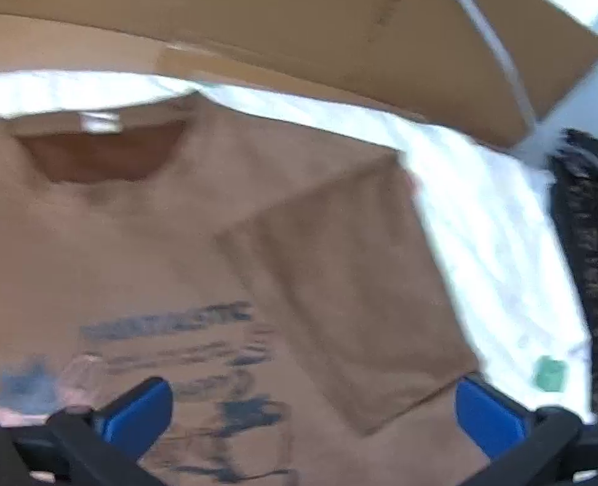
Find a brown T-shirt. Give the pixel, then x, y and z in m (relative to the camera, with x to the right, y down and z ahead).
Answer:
[10,266], at (-0.187, 0.012, 0.253)

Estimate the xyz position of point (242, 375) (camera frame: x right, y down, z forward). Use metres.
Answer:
(-0.036, 0.081, 0.272)

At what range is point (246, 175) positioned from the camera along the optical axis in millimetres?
348

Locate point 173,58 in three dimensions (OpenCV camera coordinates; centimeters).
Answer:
(-12.9, -19.2, 43.1)

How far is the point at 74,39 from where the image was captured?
404 millimetres

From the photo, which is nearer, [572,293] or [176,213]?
[176,213]

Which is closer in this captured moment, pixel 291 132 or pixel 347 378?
pixel 347 378

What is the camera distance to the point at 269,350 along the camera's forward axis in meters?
0.286

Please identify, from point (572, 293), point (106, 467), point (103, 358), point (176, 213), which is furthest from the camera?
point (572, 293)

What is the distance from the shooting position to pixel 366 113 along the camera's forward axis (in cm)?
44.1

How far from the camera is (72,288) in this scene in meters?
0.262

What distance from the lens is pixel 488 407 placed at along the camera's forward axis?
0.108 metres

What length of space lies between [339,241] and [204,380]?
14.7cm

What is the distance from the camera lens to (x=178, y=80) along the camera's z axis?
39.2cm

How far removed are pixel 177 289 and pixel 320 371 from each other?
0.107m

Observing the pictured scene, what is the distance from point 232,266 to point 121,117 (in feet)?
0.509

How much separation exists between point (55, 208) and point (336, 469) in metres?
0.254

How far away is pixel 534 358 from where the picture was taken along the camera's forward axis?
356 mm
